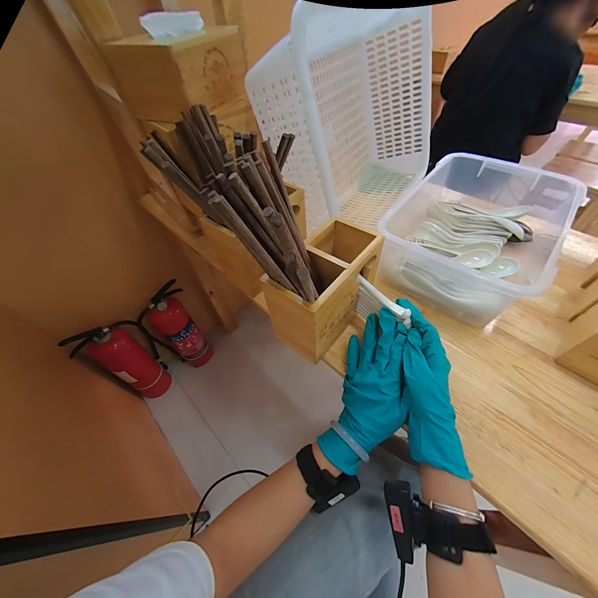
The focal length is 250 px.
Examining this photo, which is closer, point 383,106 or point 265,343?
point 383,106

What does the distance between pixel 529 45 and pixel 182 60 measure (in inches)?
44.75

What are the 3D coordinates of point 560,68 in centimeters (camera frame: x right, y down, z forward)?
(86.0, -75.7, 83.7)

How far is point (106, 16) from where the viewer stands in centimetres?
35.6

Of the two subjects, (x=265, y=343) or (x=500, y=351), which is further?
(x=265, y=343)

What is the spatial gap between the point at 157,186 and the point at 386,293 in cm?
68.2

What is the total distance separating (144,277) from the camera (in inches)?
40.89

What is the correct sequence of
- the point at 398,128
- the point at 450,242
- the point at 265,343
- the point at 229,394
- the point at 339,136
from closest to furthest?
1. the point at 450,242
2. the point at 339,136
3. the point at 398,128
4. the point at 229,394
5. the point at 265,343

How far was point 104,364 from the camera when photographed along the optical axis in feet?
2.848

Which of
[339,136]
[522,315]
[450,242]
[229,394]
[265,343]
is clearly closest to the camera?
[522,315]

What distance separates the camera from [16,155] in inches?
13.66

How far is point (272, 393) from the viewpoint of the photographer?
1.122 meters

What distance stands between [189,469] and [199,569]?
2.828 ft

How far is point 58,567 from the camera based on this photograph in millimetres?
363

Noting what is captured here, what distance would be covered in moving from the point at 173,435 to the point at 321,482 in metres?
0.926

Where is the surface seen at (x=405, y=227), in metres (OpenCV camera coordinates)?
(0.258, -0.173, 0.619)

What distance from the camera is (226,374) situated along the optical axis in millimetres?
1178

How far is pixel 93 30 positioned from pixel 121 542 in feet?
2.706

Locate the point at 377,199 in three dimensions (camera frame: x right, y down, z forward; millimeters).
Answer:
(205, -258, 661)

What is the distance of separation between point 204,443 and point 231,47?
3.870 ft

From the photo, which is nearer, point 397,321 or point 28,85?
point 397,321

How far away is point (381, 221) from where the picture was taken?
1.388 feet

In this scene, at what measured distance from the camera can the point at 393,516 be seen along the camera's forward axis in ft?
0.968
